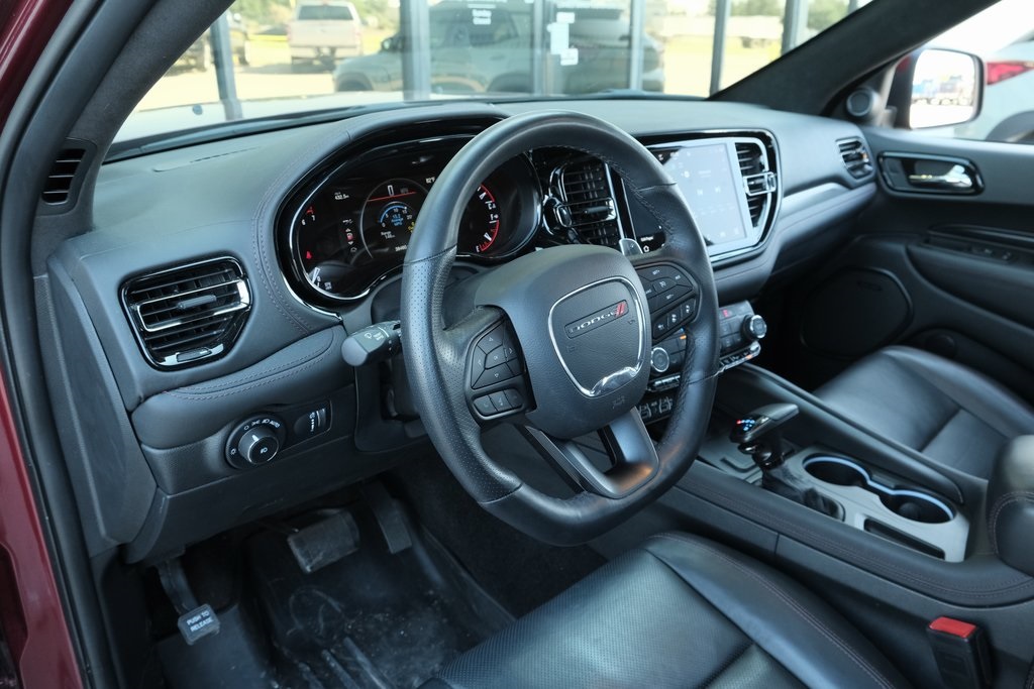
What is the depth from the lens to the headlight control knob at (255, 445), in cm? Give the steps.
Edge pixels: (226, 442), (284, 441)
Actual size parallel to the image plane ≈ 5.4 cm
Apparent size = sqrt((284 - 226)^2 + (442 - 441)^2) = 58 px
Focal length ≈ 780 px
Depth = focal length * actual size / apparent size = 780 * 5.4 / 58 = 72.6 cm
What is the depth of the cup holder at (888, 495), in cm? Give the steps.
Edge pixels: (807, 458), (951, 520)
Actual size parallel to the image plane ≈ 19.9 cm
Apparent size = sqrt((951 - 807)^2 + (520 - 458)^2) = 157 px
Depth = focal length * actual size / apparent size = 780 * 19.9 / 157 = 98.9 cm
